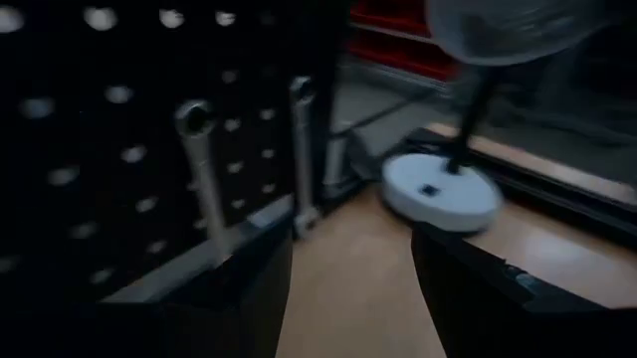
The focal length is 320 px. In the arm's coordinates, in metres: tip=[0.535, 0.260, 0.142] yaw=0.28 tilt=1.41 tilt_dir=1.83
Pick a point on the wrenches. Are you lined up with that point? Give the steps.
Wrenches: at (204, 170)
Going straight down, the gripper lands: below the image
Error right in the image ≈ -0.078 m
Error up in the image ≈ 0.089 m
Image right, in the arm's axes = (cos(yaw), sin(yaw)) = (cos(0.28), sin(0.28)) = (0.961, 0.276)
Image up, in the arm's axes = (-sin(yaw), cos(yaw)) = (-0.276, 0.961)
Move = error right * image right + error up * image up = -0.078 * (0.961, 0.276) + 0.089 * (-0.276, 0.961) = (-0.100, 0.064) m
Goal = tip + move = (0.535, 0.260) + (-0.100, 0.064) = (0.435, 0.324) m
Distance to move = sqrt((-0.100)^2 + 0.064^2) = 0.119 m
Lined up (within 0.02 m)? 0.119 >= 0.02, so no
